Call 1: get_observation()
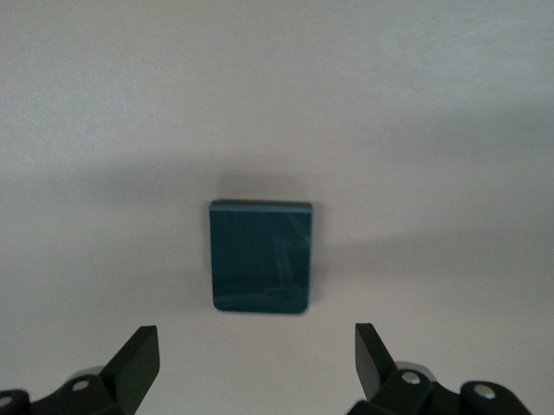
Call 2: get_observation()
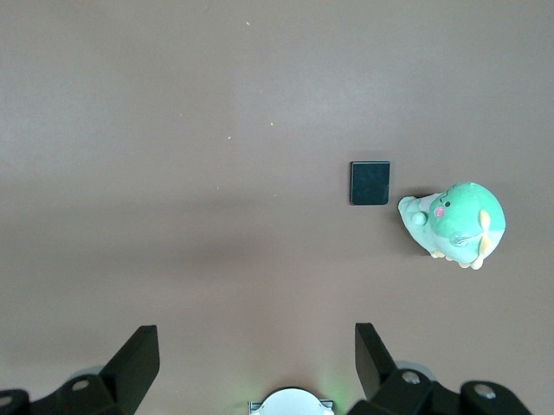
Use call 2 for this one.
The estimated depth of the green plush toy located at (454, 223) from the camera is 49 cm.
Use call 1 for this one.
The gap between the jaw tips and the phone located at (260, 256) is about 7 cm.
